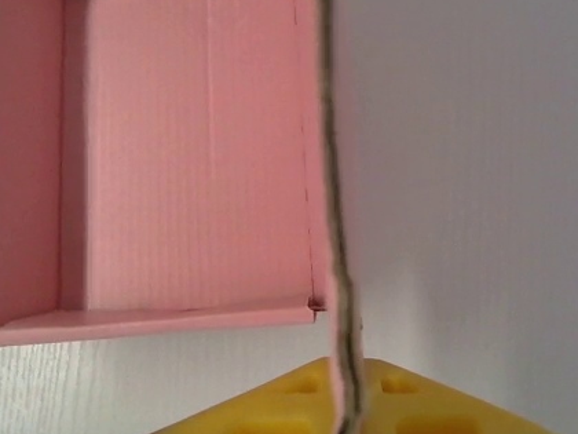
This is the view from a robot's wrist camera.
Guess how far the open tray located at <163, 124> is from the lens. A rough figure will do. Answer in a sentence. The open tray located at <163, 124> lies at roughly 22cm from the camera.
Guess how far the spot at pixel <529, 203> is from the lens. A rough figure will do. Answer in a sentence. The spot at pixel <529, 203> lies at roughly 21cm from the camera.
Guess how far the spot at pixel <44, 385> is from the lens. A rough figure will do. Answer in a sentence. The spot at pixel <44, 385> lies at roughly 22cm from the camera.
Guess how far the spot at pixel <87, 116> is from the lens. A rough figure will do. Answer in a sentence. The spot at pixel <87, 116> lies at roughly 22cm from the camera.
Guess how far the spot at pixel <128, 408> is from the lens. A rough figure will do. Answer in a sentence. The spot at pixel <128, 408> lies at roughly 22cm from the camera.
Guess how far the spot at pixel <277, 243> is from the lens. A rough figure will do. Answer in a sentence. The spot at pixel <277, 243> lies at roughly 21cm from the camera.
